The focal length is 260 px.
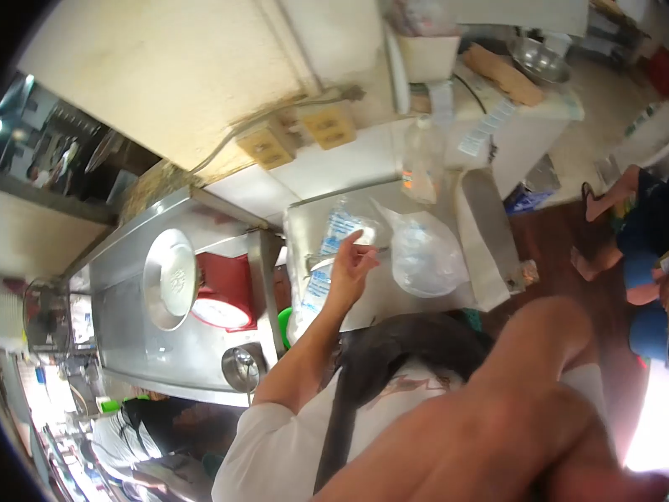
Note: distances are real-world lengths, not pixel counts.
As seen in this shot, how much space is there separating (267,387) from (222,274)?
1.384 ft

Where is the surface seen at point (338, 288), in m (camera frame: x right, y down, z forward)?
(0.007, 0.066, 0.454)

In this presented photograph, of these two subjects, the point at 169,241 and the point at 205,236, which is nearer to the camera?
the point at 169,241

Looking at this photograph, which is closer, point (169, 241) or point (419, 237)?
point (419, 237)

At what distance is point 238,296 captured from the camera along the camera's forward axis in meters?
0.754

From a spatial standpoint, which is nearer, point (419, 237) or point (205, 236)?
point (419, 237)

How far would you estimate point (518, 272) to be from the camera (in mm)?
624

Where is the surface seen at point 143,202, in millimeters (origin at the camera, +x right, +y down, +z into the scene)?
(-652, -161, 685)

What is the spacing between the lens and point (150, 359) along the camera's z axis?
3.440 feet

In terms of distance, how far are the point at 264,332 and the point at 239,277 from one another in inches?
7.62

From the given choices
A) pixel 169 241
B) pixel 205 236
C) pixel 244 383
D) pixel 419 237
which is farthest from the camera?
pixel 205 236

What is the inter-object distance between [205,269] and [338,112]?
54.0 centimetres

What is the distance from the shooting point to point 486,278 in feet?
2.120

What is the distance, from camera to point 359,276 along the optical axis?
1.476 ft

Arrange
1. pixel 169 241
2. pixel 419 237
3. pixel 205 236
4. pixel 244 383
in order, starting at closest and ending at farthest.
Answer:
pixel 419 237
pixel 169 241
pixel 244 383
pixel 205 236

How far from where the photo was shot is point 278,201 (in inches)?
30.84

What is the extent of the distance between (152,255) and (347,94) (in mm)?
663

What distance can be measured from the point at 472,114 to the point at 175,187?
80.4cm

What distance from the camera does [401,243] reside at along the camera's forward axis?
39.1cm

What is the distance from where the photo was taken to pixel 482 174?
0.686 meters

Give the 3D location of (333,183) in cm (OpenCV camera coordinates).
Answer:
(-0.6, -19.4, 72.5)

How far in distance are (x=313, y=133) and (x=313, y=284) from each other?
40.4 centimetres

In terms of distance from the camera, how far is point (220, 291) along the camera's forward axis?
0.694 metres
